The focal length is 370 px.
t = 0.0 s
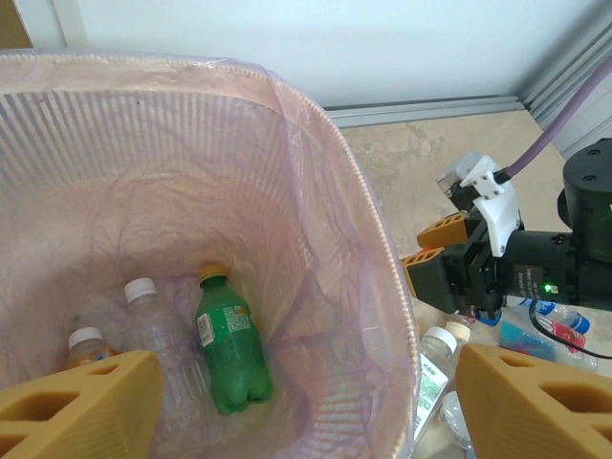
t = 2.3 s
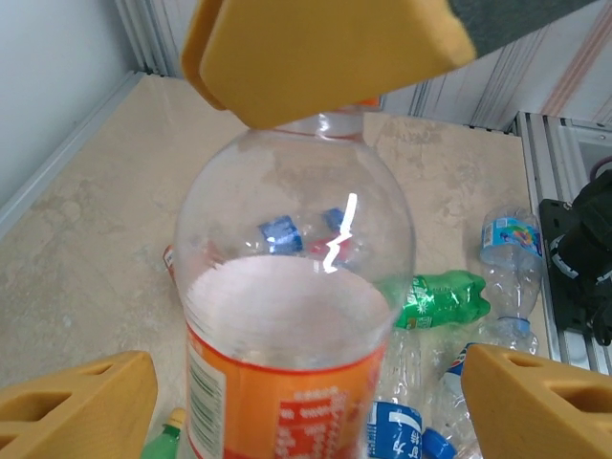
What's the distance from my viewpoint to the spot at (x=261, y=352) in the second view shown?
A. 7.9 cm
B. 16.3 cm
A. 7.9 cm
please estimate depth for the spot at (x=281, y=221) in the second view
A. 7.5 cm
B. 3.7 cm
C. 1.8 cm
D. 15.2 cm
A. 7.5 cm
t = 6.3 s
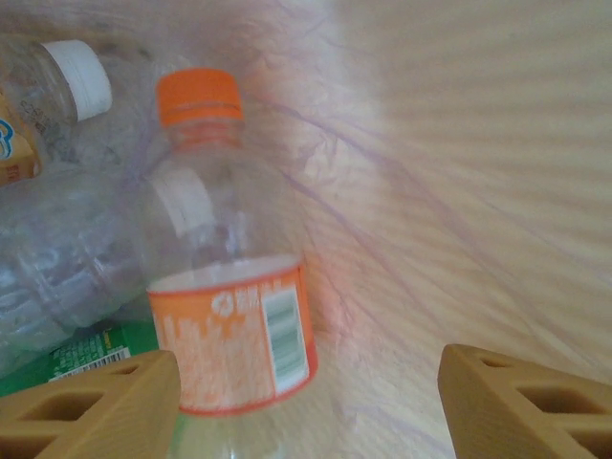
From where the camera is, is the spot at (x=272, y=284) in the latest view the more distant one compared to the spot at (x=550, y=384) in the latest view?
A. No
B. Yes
B. Yes
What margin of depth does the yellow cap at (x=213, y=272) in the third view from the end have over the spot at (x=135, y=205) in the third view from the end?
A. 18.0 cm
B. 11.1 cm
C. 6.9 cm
B. 11.1 cm
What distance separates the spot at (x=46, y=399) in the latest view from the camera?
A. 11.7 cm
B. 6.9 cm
B. 6.9 cm
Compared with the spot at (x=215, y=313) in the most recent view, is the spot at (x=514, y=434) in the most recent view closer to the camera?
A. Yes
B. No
A. Yes
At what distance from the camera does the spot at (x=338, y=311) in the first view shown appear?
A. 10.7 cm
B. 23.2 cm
B. 23.2 cm
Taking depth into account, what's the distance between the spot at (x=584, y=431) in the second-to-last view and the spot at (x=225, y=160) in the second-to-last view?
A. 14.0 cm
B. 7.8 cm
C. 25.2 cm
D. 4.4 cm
B. 7.8 cm
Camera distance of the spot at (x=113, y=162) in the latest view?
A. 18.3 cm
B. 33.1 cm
A. 18.3 cm
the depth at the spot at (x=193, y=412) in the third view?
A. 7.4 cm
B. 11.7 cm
B. 11.7 cm
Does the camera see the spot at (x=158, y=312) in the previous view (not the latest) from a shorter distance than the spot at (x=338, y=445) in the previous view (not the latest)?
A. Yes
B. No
B. No
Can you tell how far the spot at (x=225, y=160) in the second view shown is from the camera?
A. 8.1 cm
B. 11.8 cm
A. 8.1 cm
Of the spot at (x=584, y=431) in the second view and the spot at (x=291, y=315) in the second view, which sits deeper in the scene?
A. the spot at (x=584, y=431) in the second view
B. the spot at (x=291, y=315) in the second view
B. the spot at (x=291, y=315) in the second view
